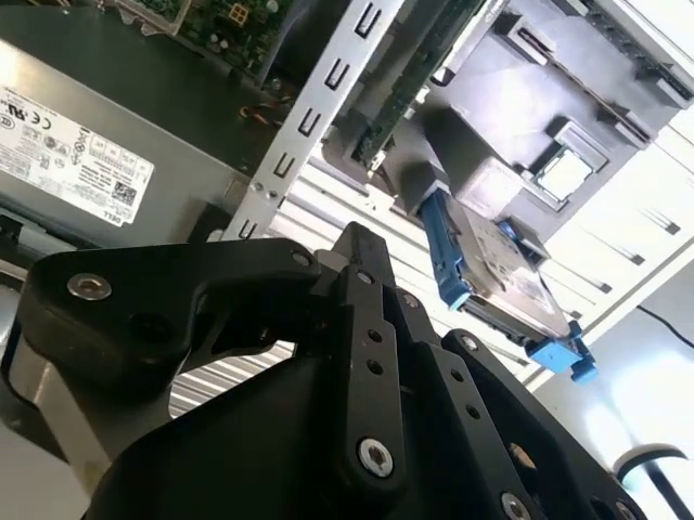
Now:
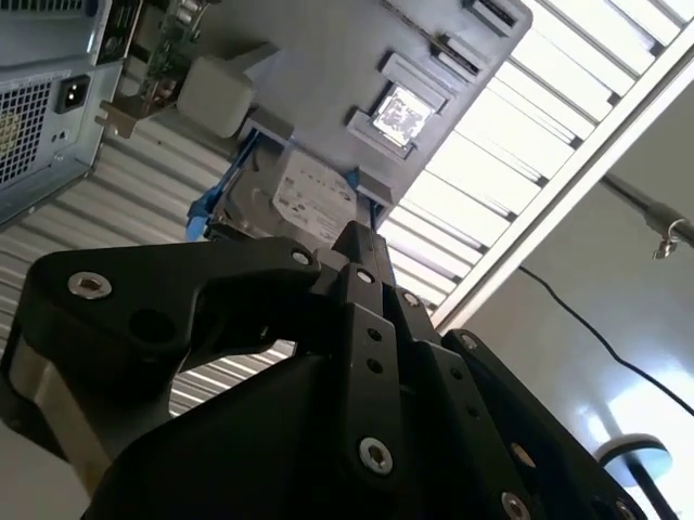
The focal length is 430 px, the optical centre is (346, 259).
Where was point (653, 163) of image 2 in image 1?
out of view
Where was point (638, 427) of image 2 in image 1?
[657, 436]
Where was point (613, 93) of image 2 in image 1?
out of view
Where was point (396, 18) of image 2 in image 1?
[576, 92]
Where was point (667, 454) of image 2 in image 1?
[687, 462]
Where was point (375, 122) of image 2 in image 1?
[539, 180]
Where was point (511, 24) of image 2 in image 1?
[688, 98]
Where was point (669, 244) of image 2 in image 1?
out of view
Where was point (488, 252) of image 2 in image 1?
[610, 292]
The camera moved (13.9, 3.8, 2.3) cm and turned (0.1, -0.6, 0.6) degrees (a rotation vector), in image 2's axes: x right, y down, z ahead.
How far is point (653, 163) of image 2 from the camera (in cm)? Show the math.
Same point in image 1: out of view, so can't triangulate
Depth by eye ≈ 82.5 cm
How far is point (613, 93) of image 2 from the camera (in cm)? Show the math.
Same point in image 1: out of view, so can't triangulate
Depth by eye ≈ 33.1 cm
